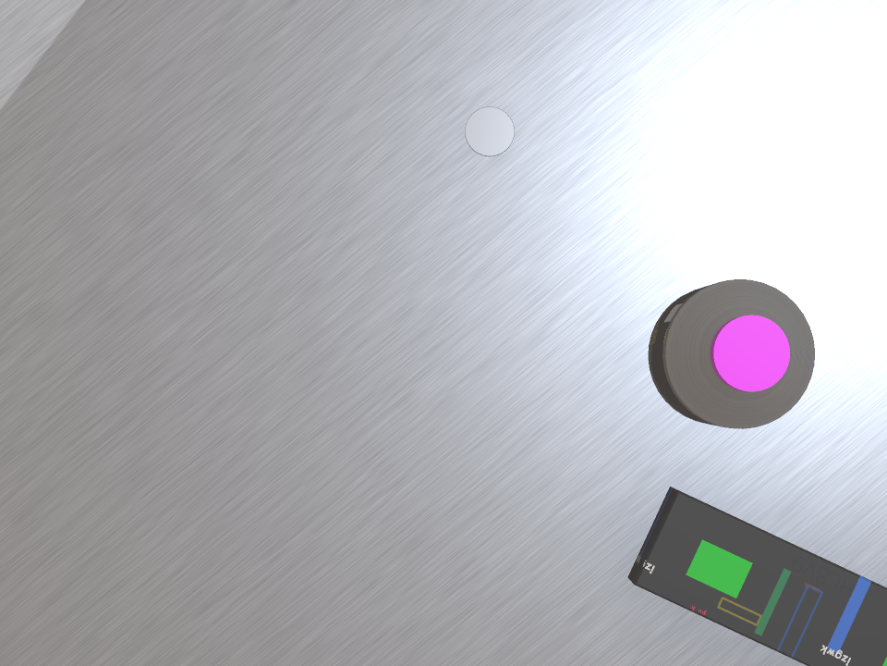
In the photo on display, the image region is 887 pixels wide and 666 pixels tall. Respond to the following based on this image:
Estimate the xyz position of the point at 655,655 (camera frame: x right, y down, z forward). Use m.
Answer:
(0.093, 0.142, 1.123)

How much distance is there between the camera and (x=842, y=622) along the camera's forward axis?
1083mm

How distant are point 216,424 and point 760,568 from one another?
246 mm

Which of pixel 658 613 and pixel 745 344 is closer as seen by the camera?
pixel 745 344

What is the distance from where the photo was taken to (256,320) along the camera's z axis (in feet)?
3.691

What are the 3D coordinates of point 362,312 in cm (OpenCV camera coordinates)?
(-3.6, -0.9, 112.5)

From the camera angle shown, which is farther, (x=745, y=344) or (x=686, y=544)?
(x=686, y=544)

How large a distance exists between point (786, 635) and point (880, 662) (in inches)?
1.64

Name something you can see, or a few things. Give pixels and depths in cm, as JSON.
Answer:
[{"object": "coin", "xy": [489, 131], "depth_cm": 112.4}]

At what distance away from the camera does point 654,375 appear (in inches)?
43.49

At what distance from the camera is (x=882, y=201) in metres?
1.126

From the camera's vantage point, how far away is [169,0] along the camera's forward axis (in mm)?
1127

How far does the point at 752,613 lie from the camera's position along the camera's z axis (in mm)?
1083

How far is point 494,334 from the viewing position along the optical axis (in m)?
1.125

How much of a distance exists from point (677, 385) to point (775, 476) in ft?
0.368

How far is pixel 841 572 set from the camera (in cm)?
108.3

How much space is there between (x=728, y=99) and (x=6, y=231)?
1.063 ft
